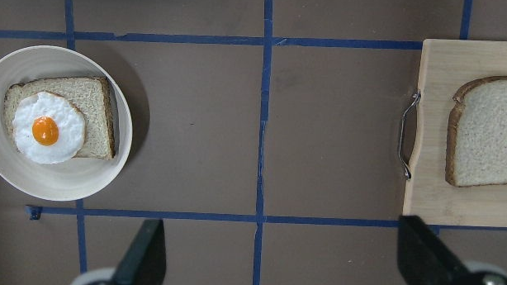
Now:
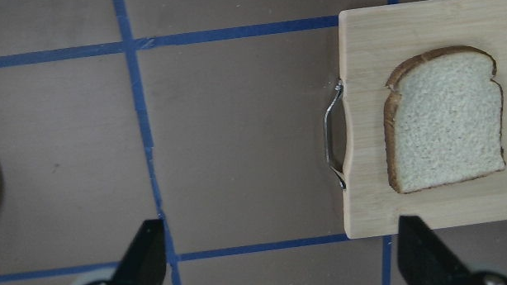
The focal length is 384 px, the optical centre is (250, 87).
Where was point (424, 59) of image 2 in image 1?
[485, 81]
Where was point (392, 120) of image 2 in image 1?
[456, 124]
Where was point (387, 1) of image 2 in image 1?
[459, 37]
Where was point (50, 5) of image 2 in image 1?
[221, 4]
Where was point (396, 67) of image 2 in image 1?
[462, 85]
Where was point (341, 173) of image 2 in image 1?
[407, 165]
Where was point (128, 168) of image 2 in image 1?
[244, 135]
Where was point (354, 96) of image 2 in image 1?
[428, 103]
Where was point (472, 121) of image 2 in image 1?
out of view
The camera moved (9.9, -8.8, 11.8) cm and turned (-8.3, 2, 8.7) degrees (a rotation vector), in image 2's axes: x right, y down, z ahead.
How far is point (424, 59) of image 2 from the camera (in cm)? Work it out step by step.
Same point in image 1: (485, 81)
Lens distortion: small
Corrected for the turn = (485, 81) rotated by (8.3, -2, -8.7) degrees = (464, -9)
Shift in y = -9 - 59 = -68 px
Pixels from centre = -9 - 87 = -96 px
Depth = (focal length * move down - pixels from centre * move ahead) / shift = (384 * (-8.8) - (-96) * 11.8) / (-68) = (-3379.2 - (-1132.8)) / (-68) = -2246.4 / (-68) = 33.0 cm
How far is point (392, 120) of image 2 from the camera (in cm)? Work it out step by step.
Same point in image 1: (456, 124)
Lens distortion: small
Corrected for the turn = (456, 124) rotated by (8.3, -2, -8.7) degrees = (439, 38)
Shift in y = 38 - 120 = -82 px
Pixels from centre = 38 - 87 = -49 px
Depth = (focal length * move down - pixels from centre * move ahead) / shift = (384 * (-8.8) - (-49) * 11.8) / (-82) = (-3379.2 - (-578.2)) / (-82) = -2801 / (-82) = 34.2 cm
